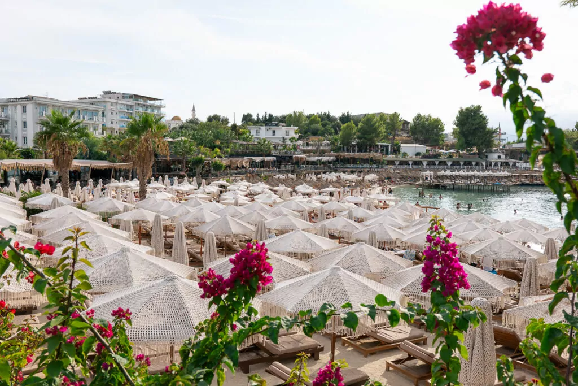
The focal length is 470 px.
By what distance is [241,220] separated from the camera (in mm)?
16359

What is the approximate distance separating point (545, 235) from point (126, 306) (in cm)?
1531

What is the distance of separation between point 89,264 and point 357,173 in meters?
69.7

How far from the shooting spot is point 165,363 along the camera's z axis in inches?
285

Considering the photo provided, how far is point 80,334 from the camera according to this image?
2.18 meters

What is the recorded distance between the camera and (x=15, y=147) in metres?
41.3

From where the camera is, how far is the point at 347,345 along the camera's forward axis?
9055mm

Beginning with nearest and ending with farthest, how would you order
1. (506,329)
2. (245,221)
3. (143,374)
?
(143,374), (506,329), (245,221)

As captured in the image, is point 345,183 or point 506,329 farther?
point 345,183

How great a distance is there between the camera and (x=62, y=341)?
2.10 m

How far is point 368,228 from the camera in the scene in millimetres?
14617

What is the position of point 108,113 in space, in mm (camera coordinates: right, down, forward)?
(-29683, -13007, 77750)

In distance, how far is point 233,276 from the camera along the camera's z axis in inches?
104

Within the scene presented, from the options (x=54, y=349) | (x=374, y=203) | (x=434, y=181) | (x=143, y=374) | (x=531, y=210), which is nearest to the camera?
(x=54, y=349)

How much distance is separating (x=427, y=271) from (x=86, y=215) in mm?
13476

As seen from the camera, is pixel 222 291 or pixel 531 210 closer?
pixel 222 291

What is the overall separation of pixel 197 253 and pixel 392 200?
17.4 metres

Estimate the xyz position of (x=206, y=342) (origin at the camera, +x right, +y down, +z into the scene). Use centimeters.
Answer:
(-44, 81, 256)

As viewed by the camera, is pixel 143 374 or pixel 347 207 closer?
pixel 143 374

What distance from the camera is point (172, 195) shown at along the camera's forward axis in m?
25.0

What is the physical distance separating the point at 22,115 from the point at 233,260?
223 feet

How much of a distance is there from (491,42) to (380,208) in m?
28.1

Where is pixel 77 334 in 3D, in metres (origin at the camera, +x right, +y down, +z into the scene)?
(-0.96, 0.64, 2.14)
